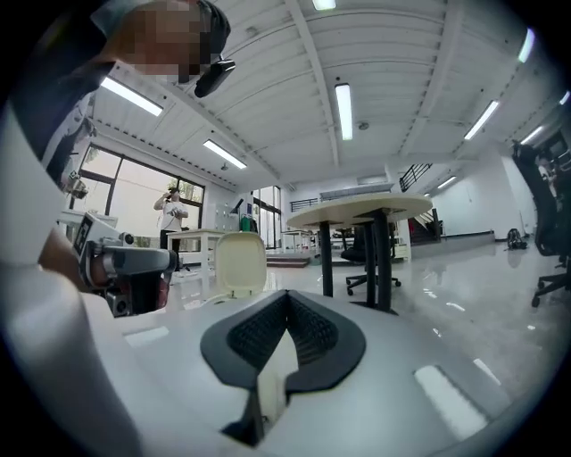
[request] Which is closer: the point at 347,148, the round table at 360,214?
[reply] the round table at 360,214
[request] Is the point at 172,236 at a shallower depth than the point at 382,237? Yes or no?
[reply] no
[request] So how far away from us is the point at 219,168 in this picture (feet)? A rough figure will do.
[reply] 12 feet
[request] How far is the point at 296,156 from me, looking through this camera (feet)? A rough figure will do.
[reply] 11 feet
